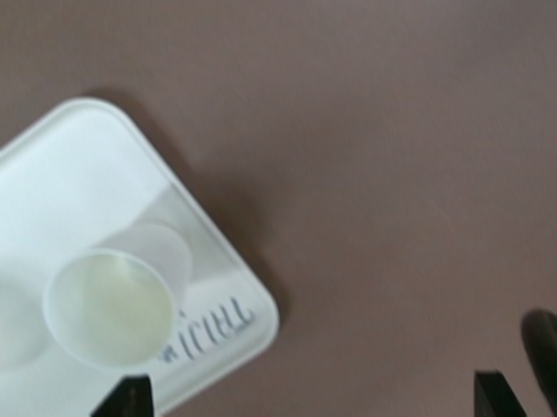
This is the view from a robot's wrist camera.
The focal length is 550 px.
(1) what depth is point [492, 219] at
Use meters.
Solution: 0.378
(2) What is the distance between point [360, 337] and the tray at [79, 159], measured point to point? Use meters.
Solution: 0.238
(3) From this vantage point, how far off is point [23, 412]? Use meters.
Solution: 0.454
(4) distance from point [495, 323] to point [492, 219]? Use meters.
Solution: 0.084
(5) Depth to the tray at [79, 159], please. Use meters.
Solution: 0.389
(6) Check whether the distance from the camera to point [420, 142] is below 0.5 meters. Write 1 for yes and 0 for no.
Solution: 1
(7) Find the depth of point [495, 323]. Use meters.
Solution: 0.402
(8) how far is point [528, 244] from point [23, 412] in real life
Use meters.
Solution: 0.405
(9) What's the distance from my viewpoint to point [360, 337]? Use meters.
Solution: 0.415
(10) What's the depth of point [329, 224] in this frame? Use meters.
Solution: 0.391
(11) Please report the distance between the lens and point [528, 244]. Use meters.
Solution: 0.381
